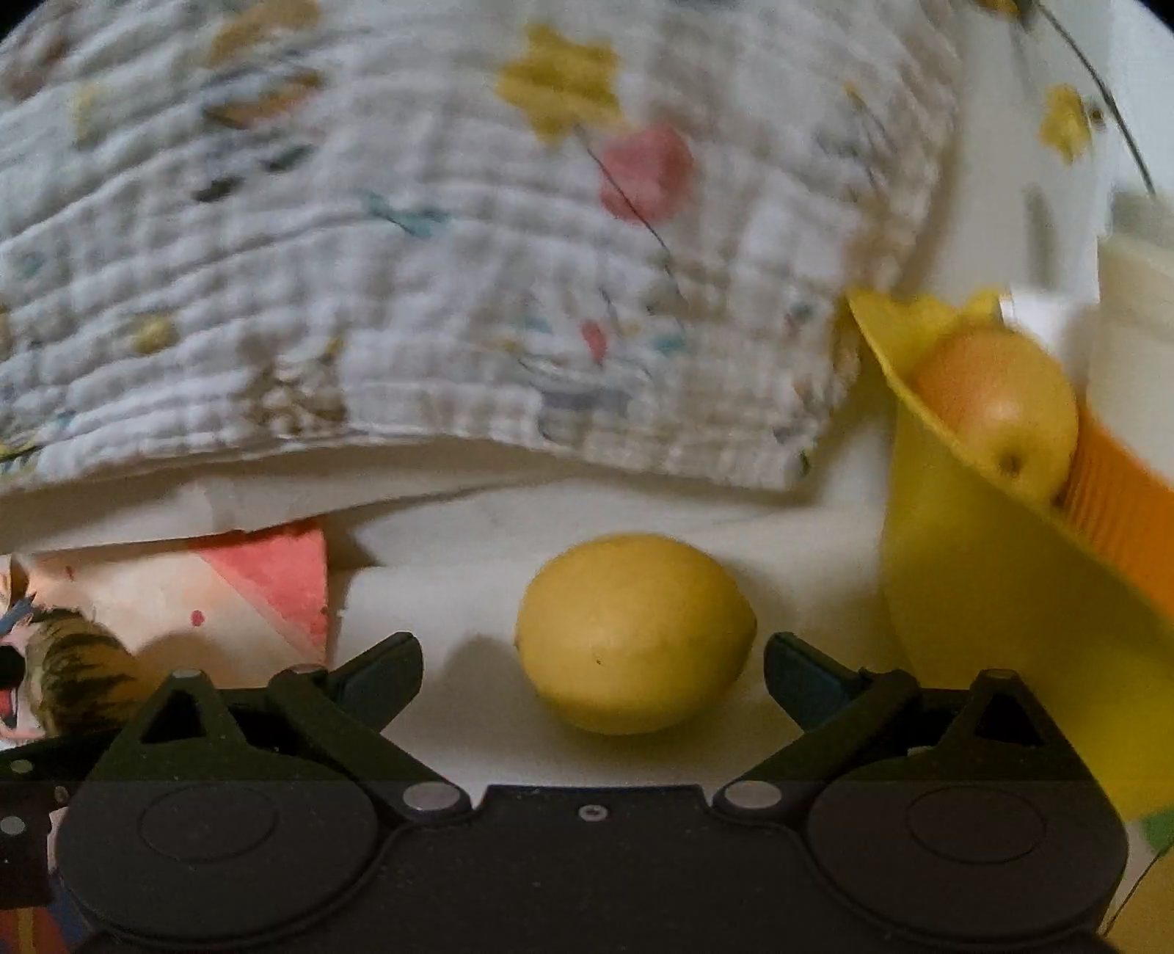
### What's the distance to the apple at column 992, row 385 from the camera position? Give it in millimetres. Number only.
110

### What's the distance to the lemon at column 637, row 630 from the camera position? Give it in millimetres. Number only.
126

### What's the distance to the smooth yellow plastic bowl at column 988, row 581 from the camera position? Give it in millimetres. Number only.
96

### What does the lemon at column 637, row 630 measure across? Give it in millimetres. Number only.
57

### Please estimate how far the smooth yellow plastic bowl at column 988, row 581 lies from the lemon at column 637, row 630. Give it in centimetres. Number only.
8.2

